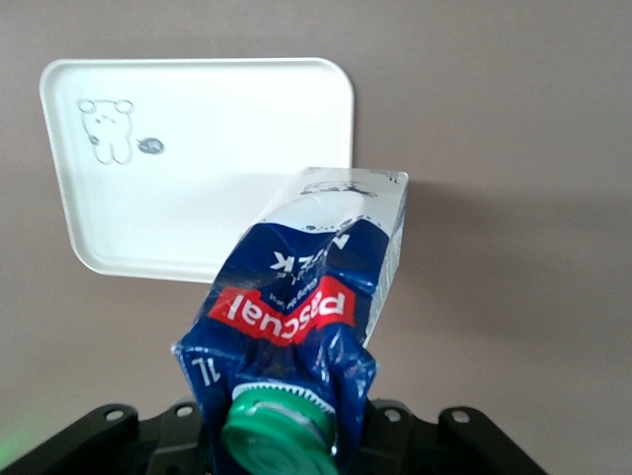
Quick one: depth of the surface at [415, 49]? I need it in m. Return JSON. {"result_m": 0.330}
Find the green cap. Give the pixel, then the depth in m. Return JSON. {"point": [279, 440], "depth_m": 0.094}
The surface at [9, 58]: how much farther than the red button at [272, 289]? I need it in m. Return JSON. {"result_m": null}
